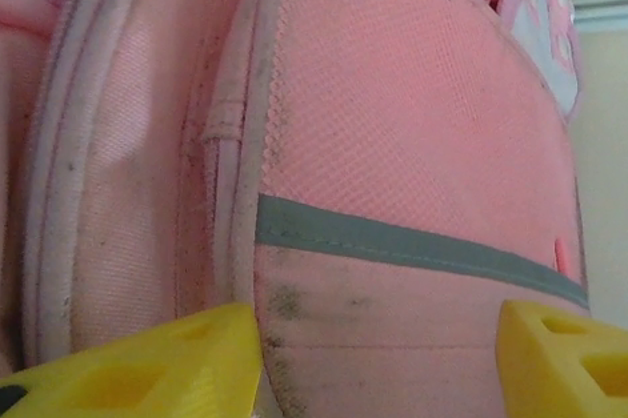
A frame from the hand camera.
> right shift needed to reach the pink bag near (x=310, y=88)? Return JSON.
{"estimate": false}
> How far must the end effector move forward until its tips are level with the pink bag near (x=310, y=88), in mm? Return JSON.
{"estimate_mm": 37}
